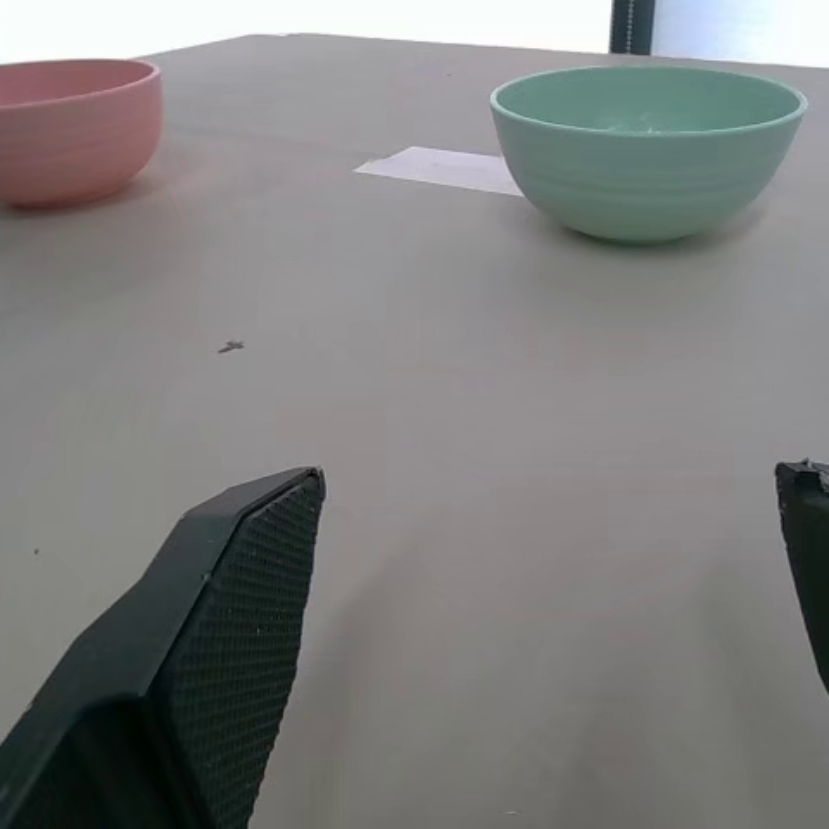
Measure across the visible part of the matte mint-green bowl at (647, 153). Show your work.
Actual size ~ 11.1 cm
Edge pixels: (505, 153), (784, 153)
Apparent size = 784 - 505 = 279 px
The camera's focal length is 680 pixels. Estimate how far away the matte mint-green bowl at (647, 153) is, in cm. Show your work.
Distance = focal length * actual size / apparent size = 680 * 11.1 / 279 = 27.1 cm
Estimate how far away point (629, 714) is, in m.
0.12
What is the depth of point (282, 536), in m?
0.09
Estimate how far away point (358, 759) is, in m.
0.12
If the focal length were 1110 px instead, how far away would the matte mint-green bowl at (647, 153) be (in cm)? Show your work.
Distance = focal length * actual size / apparent size = 1110 * 11.1 / 279 = 44.2 cm
